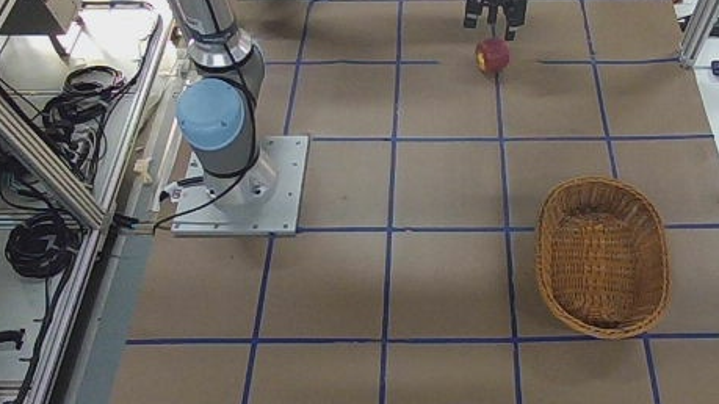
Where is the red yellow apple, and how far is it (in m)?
(491, 54), 1.343 m
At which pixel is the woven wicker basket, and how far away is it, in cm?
(603, 257), 112.6 cm
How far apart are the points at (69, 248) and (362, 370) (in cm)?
139.9
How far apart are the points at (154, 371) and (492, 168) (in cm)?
77.5
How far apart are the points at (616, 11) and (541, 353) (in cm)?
98.0
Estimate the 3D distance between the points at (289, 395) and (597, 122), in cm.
88.4
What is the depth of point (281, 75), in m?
1.397
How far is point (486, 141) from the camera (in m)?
1.299
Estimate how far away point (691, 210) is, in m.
1.198
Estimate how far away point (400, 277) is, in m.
1.128
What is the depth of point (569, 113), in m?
1.343
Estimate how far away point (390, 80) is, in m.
1.396
